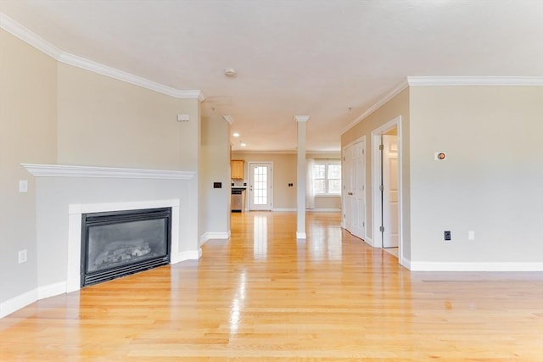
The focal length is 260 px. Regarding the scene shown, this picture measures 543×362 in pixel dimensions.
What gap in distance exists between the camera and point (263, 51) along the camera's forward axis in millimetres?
2607

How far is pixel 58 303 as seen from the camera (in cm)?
241

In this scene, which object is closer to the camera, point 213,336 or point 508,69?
point 213,336

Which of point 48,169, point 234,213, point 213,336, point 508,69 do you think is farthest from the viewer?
point 234,213

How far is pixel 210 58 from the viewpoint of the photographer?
2.78m

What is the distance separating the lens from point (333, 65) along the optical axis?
9.56 feet

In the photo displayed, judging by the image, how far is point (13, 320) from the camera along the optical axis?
6.88 feet

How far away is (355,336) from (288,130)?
505 cm

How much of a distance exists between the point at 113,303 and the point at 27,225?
103 centimetres

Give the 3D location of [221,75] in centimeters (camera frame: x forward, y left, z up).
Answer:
(320, 60, 127)

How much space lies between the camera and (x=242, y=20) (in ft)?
6.99

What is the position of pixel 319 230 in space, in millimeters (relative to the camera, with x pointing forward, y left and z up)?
(6227, -1127, -1157)

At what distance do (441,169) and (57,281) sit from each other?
14.4 ft

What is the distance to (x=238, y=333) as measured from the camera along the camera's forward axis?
6.33ft

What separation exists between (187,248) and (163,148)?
4.75ft

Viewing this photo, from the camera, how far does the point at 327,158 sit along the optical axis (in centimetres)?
1031

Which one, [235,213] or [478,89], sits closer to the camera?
[478,89]

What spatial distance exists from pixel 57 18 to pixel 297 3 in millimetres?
1916

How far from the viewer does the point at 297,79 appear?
10.8 feet

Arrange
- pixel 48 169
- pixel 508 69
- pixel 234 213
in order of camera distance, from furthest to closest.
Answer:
pixel 234 213 → pixel 508 69 → pixel 48 169

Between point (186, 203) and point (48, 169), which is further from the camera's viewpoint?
point (186, 203)

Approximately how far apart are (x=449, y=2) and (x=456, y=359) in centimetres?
243

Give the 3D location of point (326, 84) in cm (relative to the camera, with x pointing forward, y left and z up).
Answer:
(345, -71, 126)
